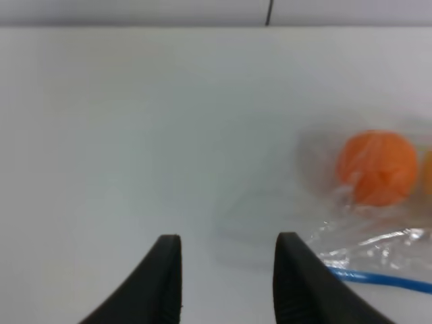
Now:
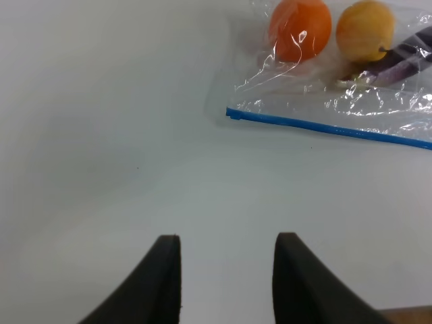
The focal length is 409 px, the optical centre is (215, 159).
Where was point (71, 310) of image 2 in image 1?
out of view
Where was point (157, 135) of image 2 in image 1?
out of view
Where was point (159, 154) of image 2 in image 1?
out of view
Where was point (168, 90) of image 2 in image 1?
out of view
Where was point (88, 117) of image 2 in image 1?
out of view
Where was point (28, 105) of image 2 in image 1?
out of view
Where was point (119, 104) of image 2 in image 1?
out of view
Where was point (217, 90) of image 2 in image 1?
out of view
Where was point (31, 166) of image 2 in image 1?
out of view
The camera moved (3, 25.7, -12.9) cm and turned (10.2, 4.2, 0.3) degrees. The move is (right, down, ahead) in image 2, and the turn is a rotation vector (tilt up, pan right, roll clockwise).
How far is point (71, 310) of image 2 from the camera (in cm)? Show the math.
In image 1: out of view, so can't triangulate
Depth by eye ~ 33.6 cm
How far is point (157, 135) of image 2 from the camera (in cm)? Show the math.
In image 1: out of view, so can't triangulate
Depth by eye ~ 39.7 cm
